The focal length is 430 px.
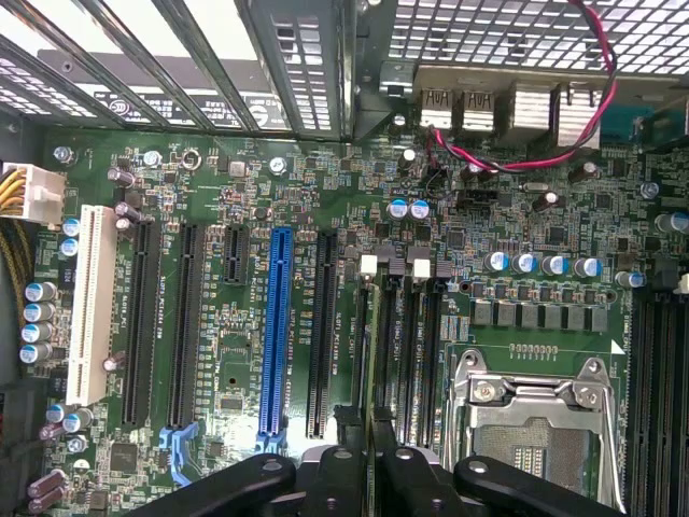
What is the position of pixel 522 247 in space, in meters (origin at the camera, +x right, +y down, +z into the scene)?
(0.082, -0.007, 0.193)

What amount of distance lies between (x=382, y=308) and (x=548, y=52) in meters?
0.117

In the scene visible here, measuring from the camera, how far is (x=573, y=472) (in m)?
0.187

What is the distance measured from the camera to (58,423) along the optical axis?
185mm

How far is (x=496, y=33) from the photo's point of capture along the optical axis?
139mm

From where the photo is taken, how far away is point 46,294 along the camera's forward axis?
0.189 meters

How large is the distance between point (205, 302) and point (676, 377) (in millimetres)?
216

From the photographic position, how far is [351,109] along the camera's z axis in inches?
6.43

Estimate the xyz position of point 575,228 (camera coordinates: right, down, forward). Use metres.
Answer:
(0.106, -0.016, 0.193)

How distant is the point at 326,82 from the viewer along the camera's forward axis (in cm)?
13.7

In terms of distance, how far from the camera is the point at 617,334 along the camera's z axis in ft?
0.626

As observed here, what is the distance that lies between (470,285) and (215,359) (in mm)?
120

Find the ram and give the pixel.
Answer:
(375, 354)

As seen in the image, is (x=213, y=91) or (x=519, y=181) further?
(x=519, y=181)

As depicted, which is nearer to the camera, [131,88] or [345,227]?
[131,88]

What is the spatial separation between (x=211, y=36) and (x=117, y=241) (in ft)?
0.377

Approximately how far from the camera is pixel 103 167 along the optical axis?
0.195 metres
